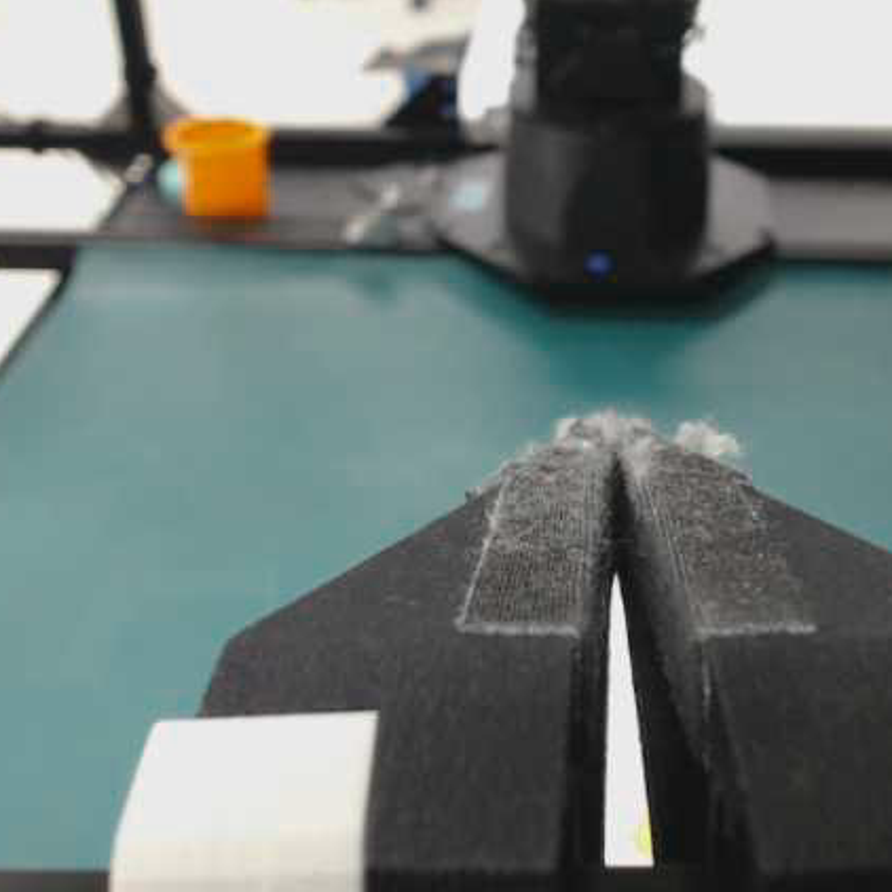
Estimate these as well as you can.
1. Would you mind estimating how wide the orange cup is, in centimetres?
4.8 cm or so.
